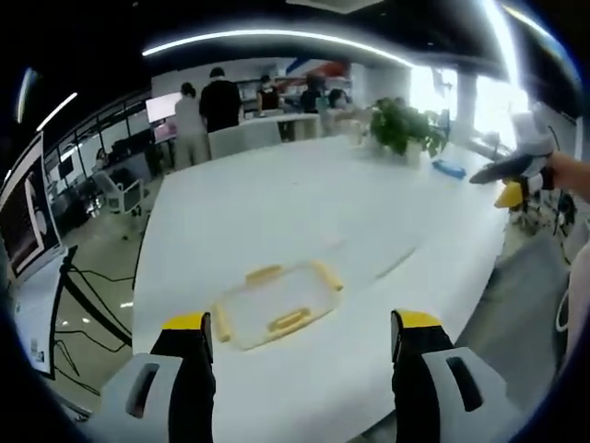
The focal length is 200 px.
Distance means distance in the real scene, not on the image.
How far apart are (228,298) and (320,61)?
6.001m

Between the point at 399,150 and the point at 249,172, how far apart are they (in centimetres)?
66.2

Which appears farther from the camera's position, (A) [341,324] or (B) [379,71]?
(B) [379,71]

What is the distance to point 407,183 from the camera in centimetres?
61.1

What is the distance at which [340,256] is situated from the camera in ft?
1.174

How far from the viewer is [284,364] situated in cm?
20.3

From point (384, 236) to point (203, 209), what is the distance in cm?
49.9

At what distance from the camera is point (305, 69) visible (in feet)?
13.548

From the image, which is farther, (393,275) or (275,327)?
(393,275)

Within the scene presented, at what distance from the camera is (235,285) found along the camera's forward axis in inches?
12.29

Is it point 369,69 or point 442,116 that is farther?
point 369,69

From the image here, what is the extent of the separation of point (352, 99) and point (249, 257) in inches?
236.99

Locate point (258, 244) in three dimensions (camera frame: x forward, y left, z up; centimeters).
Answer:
(39.8, 8.7, -4.6)

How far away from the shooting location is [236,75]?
3605mm

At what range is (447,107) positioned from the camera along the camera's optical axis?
159.8 centimetres

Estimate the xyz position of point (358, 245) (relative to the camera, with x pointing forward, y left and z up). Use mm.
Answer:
(378, -115, -48)

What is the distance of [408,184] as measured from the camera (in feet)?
1.987

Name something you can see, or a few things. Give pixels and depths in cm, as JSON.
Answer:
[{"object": "green potted plant", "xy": [403, 129], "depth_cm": 68.1}, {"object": "large white table", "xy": [277, 198], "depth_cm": 55.0}]
